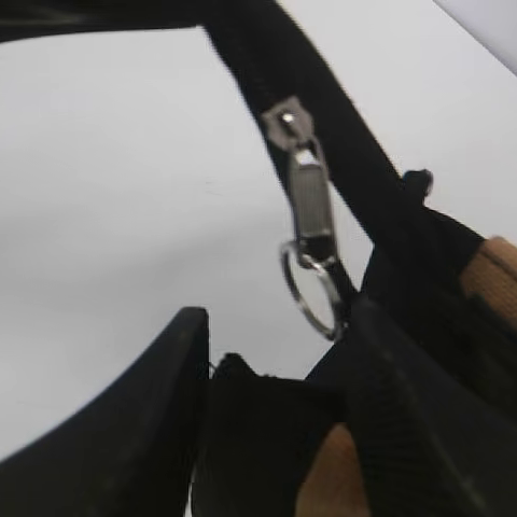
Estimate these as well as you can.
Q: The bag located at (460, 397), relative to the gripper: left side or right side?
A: right
